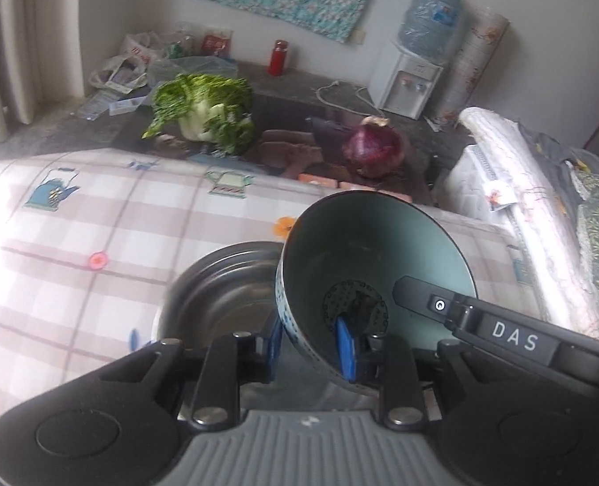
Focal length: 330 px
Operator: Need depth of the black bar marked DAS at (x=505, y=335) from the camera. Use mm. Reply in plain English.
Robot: The range from the camera to the black bar marked DAS at (x=505, y=335) is 112 millimeters.
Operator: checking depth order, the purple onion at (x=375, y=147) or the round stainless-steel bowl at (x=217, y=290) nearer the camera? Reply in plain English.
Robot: Between the purple onion at (x=375, y=147) and the round stainless-steel bowl at (x=217, y=290), the one more in the foreground is the round stainless-steel bowl.
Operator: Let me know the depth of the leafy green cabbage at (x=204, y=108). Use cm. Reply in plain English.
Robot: The camera sees the leafy green cabbage at (x=204, y=108) at a depth of 42.7 centimeters.
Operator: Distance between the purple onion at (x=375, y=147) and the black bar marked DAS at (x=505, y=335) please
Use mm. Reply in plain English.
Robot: The distance separating the purple onion at (x=375, y=147) and the black bar marked DAS at (x=505, y=335) is roughly 398 millimeters.
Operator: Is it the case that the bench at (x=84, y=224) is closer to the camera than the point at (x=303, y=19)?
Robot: yep
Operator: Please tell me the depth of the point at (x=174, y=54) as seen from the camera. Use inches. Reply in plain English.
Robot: The point at (x=174, y=54) appears at a camera distance of 53.9 inches.
